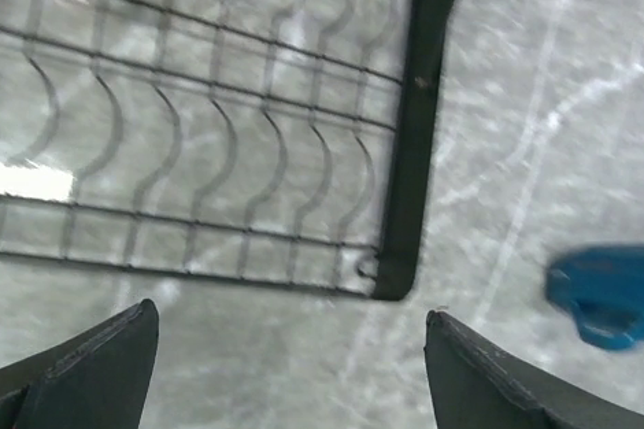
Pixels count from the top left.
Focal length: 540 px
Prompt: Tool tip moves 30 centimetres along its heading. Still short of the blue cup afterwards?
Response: no

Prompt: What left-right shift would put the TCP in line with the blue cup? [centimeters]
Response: 24.8 centimetres right or so.

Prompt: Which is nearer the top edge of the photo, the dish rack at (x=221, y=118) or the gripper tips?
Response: The dish rack at (x=221, y=118) is closer to the top edge than the gripper tips.

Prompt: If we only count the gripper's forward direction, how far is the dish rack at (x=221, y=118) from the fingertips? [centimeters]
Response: Still 22.4 centimetres.

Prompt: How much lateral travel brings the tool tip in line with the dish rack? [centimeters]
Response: Roughly 5.9 centimetres left for the dish rack.

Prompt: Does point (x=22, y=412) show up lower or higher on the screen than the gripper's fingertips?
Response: In the picture, point (x=22, y=412) appears lower than the gripper's fingertips.

